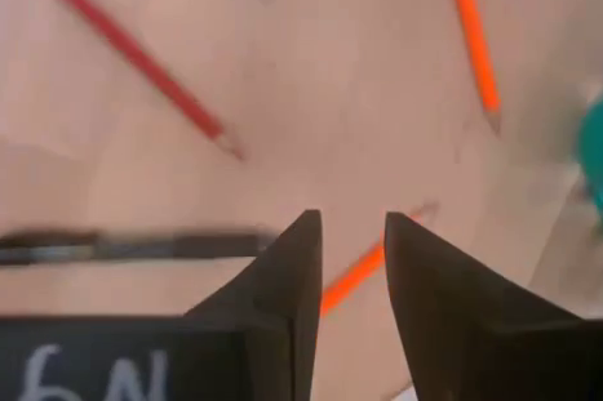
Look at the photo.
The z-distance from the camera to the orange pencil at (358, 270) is 211 millimetres.
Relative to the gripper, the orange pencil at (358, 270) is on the right.
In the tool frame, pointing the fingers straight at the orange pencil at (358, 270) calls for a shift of 11 millimetres to the right and 67 millimetres down.
